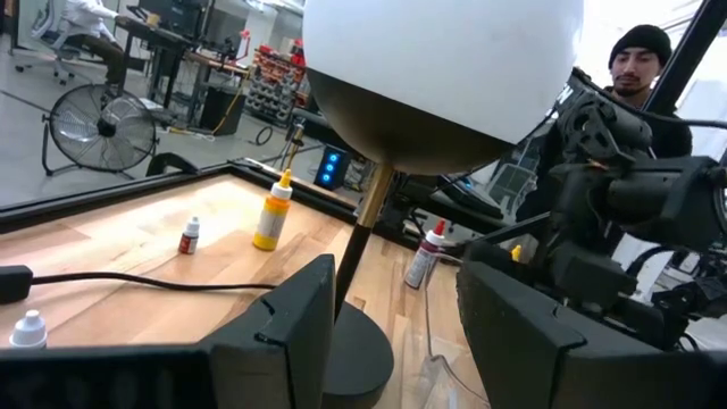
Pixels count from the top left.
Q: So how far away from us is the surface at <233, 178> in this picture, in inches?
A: The depth is 32.0 inches.
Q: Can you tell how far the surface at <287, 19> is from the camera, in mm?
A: About 4482 millimetres from the camera.
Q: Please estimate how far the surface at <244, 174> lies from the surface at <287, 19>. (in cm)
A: About 430.8 centimetres, straight-line.
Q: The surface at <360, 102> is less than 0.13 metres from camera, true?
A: No.
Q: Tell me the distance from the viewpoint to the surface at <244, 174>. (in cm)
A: I'd say 85.5 centimetres.
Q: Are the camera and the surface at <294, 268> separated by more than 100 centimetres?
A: No.
